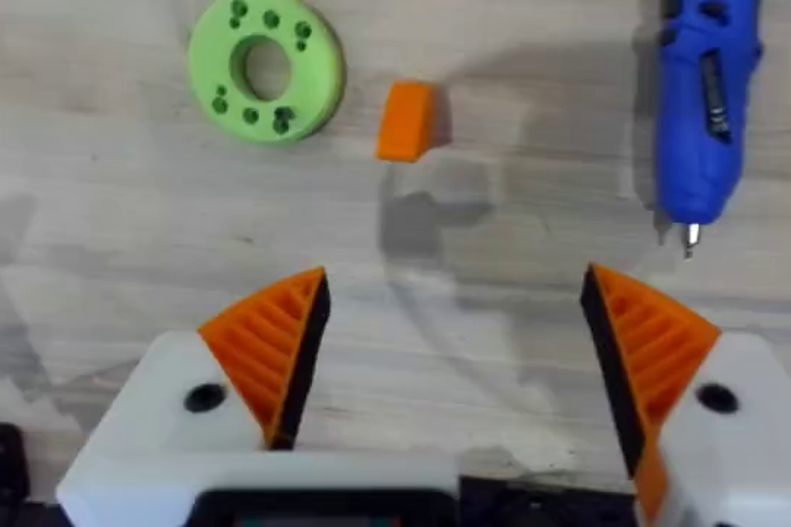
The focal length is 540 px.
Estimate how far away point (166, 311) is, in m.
0.378
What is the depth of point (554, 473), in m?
0.398
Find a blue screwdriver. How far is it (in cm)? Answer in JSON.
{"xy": [709, 38], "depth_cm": 27.9}
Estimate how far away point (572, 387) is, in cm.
37.8
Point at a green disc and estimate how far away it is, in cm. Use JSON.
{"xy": [238, 21], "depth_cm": 31.0}
